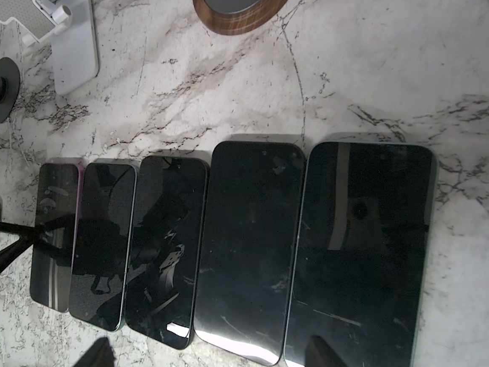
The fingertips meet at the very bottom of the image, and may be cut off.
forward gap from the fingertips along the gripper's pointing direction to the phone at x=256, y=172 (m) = 0.130
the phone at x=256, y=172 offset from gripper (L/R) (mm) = right 39
